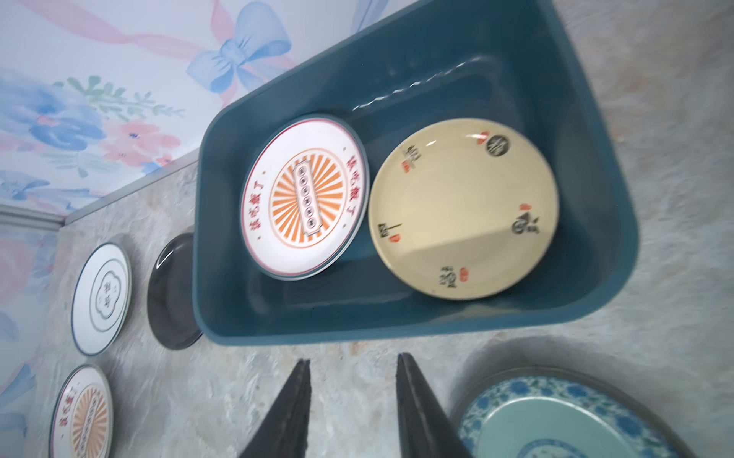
Prompt: If this photo were placed immediately to the left of another photo, would the black plate at pixel 174,326 be closer to the join than to this photo's outer edge?
Response: no

Prompt: Would the black plate at pixel 174,326 be right of centre in a horizontally flipped copy of this image?
Response: yes

